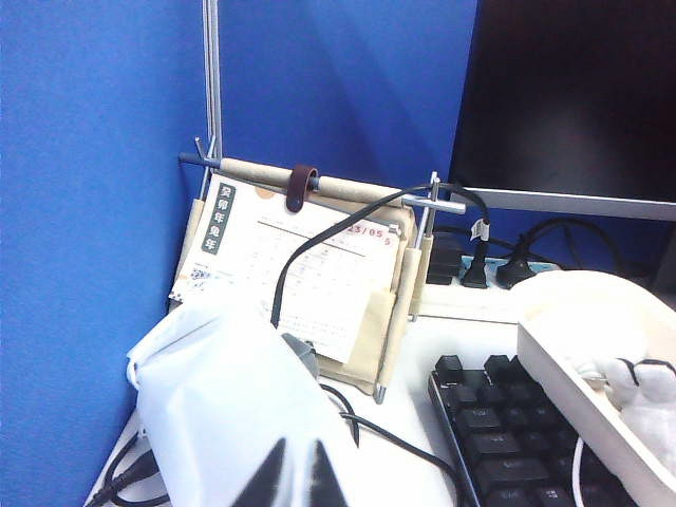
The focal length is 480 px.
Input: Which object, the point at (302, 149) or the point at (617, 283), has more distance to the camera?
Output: the point at (302, 149)
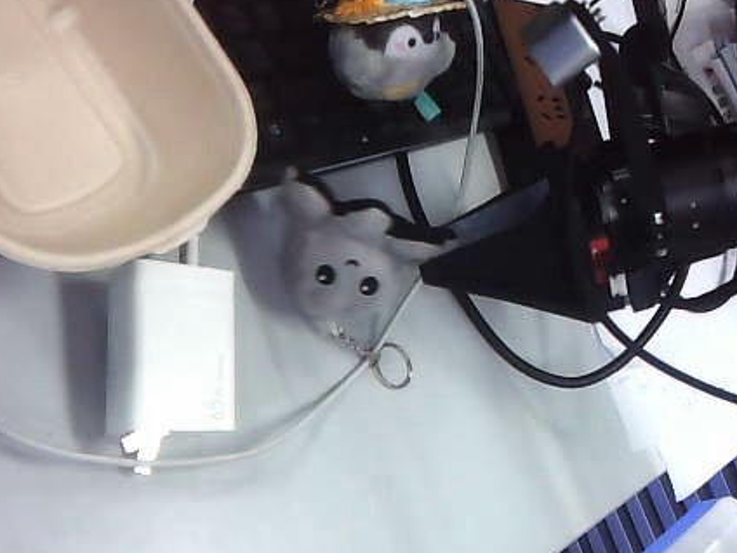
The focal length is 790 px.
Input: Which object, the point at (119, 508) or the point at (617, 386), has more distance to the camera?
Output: the point at (617, 386)
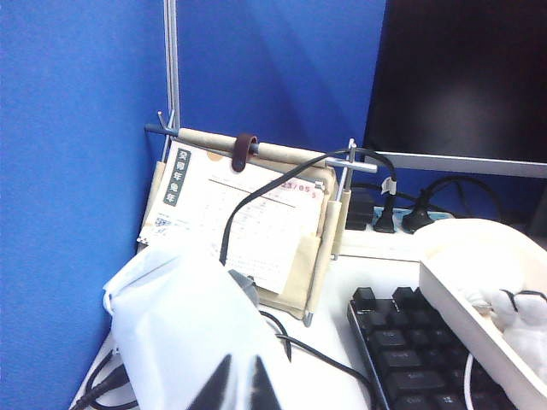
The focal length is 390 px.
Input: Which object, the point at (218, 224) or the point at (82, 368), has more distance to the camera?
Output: the point at (218, 224)
